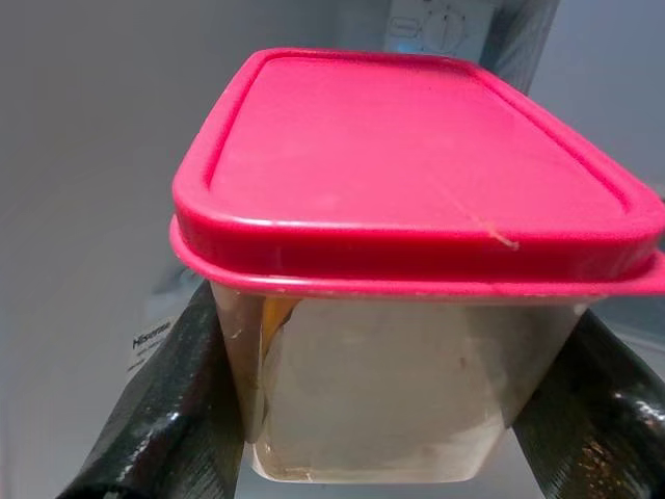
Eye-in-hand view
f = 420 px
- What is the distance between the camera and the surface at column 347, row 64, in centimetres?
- Close to 10.5 cm.
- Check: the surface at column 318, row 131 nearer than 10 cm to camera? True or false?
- true
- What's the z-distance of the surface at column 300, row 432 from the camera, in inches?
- Somewhere near 3.0 in.
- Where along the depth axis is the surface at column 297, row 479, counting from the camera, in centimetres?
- Roughly 8.8 cm from the viewpoint.
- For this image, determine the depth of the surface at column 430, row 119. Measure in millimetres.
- I'd say 78 mm.
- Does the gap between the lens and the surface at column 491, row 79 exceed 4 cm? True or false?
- true
